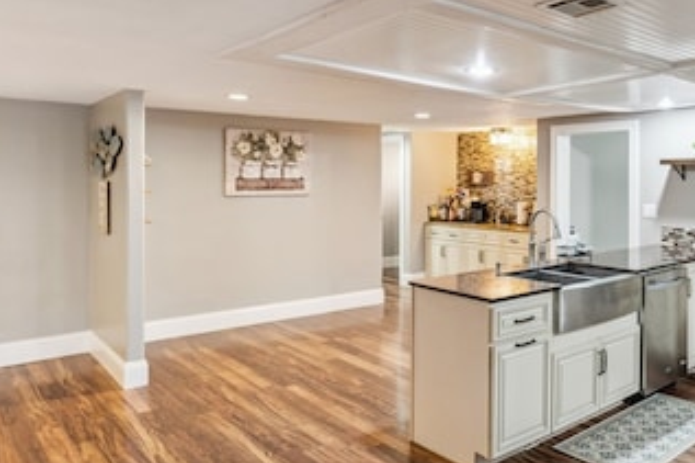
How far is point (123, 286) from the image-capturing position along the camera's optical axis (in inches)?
194

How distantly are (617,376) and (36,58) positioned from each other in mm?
3820

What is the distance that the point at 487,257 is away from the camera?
755cm

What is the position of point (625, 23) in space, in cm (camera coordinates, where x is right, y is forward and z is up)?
(123, 246, 93)

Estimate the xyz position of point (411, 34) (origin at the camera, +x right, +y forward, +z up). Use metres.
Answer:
(0.31, 2.77, 0.92)

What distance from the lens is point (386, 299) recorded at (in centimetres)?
767

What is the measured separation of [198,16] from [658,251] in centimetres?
383

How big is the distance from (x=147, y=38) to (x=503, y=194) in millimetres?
5846

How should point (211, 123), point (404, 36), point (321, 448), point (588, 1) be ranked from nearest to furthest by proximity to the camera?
1. point (588, 1)
2. point (404, 36)
3. point (321, 448)
4. point (211, 123)

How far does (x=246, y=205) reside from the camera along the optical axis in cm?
658

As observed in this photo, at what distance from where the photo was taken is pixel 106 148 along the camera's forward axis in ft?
17.1

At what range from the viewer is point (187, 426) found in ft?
13.1

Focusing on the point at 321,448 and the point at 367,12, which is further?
the point at 321,448

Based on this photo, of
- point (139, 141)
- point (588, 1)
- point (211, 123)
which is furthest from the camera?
point (211, 123)

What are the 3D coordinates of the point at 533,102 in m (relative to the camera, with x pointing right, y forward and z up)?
(1.57, 4.83, 1.09)

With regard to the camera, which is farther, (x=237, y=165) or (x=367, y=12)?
(x=237, y=165)

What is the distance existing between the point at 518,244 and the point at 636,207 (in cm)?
190

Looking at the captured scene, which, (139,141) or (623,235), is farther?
(623,235)

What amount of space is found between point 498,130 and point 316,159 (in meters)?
2.67

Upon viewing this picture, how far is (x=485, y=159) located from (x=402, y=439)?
5565mm

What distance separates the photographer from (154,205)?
6.10 metres

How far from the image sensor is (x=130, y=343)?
4.85 metres

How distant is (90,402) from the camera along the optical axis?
459 cm
